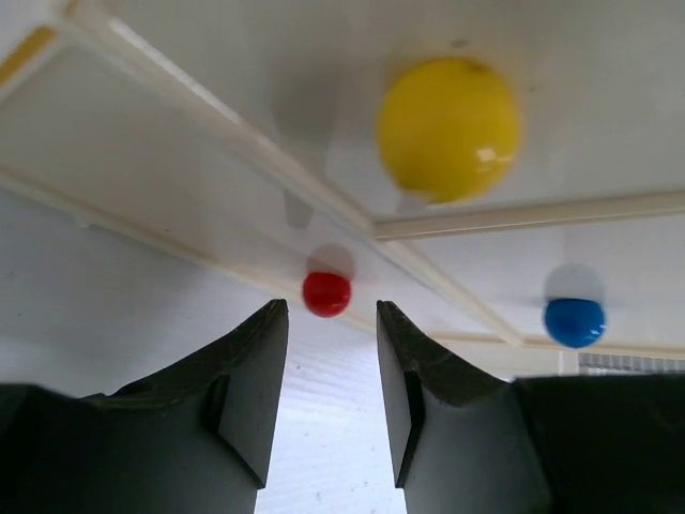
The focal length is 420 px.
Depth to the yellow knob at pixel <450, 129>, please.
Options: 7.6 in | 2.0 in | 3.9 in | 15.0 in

2.0 in

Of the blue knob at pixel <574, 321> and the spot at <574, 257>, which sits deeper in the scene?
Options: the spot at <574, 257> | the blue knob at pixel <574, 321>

the blue knob at pixel <574, 321>

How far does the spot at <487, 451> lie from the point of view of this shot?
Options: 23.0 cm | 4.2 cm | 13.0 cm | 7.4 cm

4.2 cm

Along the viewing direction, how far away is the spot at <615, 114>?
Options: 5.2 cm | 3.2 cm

5.2 cm

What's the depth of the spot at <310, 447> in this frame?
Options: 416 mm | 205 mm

205 mm

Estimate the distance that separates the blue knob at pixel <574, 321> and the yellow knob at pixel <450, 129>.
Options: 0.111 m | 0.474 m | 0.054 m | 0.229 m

0.111 m

